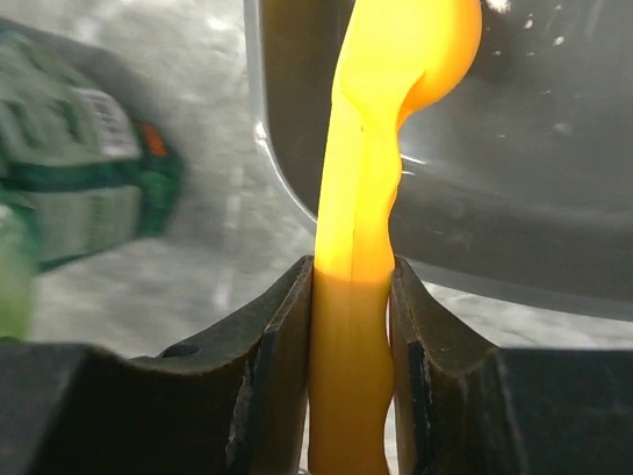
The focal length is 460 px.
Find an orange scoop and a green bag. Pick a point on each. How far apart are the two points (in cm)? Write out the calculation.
Orange scoop: pixel (412, 36), depth ≈ 13.6 cm
Green bag: pixel (98, 172), depth ≈ 23.5 cm
Gap across the image ≈ 15.7 cm
Depth gap = 23.5 - 13.6 = 9.9 cm
Distance = √(gap across the image² + depth gap²) = √(15.7² + 9.9²) = 18.6 cm
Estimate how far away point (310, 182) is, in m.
0.210
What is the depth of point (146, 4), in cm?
25.7
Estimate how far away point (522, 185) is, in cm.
22.3
